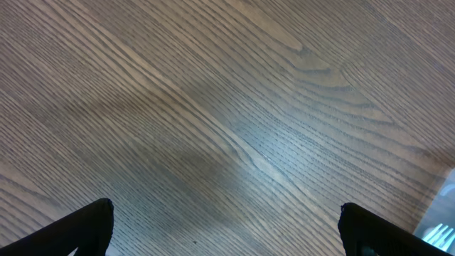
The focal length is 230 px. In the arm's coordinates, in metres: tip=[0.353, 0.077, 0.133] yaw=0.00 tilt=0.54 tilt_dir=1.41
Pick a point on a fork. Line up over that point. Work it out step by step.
Fork: pixel (435, 238)
Spot straight below the gripper: (213, 171)
Gap right in the picture ≈ 0.244 m
Gap up in the picture ≈ -0.073 m
Picture right, in the arm's axes = (cos(yaw), sin(yaw)) = (cos(0.00), sin(0.00)) = (1.000, 0.000)
Picture up, in the arm's axes = (-sin(yaw), cos(yaw)) = (0.000, 1.000)
Move = gap right * picture right + gap up * picture up = 0.244 * (1.000, 0.000) + (-0.073) * (0.000, 1.000) = (0.244, -0.073) m
Goal = tip + move = (0.353, 0.077) + (0.244, -0.073) = (0.597, 0.004) m
Length of the move = sqrt(0.244^2 + (-0.073)^2) = 0.255 m
Lined up to begin with (within 0.02 m)? 0.255 >= 0.02, so no
